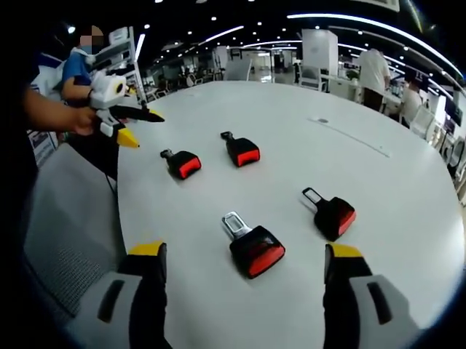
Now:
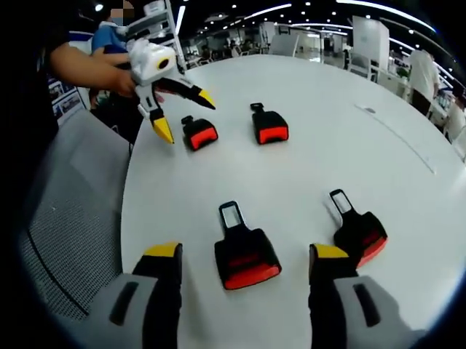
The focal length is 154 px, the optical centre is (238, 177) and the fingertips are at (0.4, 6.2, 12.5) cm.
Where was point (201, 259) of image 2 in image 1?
[218, 262]
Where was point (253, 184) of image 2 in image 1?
[242, 197]
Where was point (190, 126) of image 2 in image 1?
[173, 159]
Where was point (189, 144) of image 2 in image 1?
[177, 174]
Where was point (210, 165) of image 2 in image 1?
[200, 189]
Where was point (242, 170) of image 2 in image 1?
[229, 188]
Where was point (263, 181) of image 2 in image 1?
[249, 193]
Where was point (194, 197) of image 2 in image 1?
[195, 216]
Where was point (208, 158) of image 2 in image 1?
[197, 184]
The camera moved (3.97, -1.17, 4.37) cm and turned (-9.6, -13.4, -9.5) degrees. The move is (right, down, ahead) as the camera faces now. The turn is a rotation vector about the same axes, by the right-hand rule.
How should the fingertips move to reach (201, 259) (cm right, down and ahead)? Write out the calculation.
In image 1: (218, 262)
Lens distortion: large, but it mostly cancels out here
Without the rotation = (218, 262) rotated by (9.6, 13.4, 9.5) degrees = (244, 229)
Disparity in x = 244 - 201 = 43 px
Pixels from centre = 244 - 238 = 6 px
Depth = (focal length * move right - pixels from centre * move ahead) / disparity = (154 * 3.97 - 6 * 4.37) / 43 = (611.38 - 26.22) / 43 = 585.16 / 43 = 13.6 cm
Right of the camera ≈ -3.8 cm
Down from the camera ≈ 8.3 cm
From the fingertips = (right, down, depth) - fingertips = (-3.8, 8.3, 13.6) - (0.4, 6.2, 12.5) = (-4.2, 2.1, 1.1) cm
Between the fingers? no
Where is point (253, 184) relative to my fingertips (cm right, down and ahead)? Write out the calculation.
In image 1: (242, 197)
Lens distortion: small
Without the rotation = (242, 197) rotated by (9.6, 13.4, 9.5) degrees = (277, 175)
Disparity in x = 277 - 253 = 24 px
Pixels from centre = 277 - 238 = 39 px
Depth = (focal length * move right - pixels from centre * move ahead) / disparity = (154 * 3.97 - 39 * 4.37) / 24 = (611.38 - 170.43) / 24 = 440.95 / 24 = 18.4 cm
Right of the camera = (x - centre x) * depth / focal length = (253 - 238) * 18.4 / 154 = 1.8 cm
Down from the camera = (y - centre y) * depth / focal length = (184 - 177) * 18.4 / 154 = 0.8 cm
From the fingertips = (right, down, depth) - fingertips = (1.8, 0.8, 18.4) - (0.4, 6.2, 12.5) = (1.4, -5.4, 5.9) cm
Between the fingers? no
